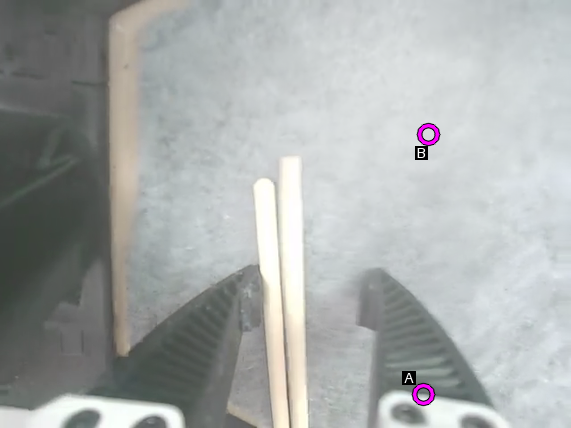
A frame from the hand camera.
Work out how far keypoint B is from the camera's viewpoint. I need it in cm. 10.2
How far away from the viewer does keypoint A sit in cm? 7.9
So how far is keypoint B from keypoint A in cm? 6.1
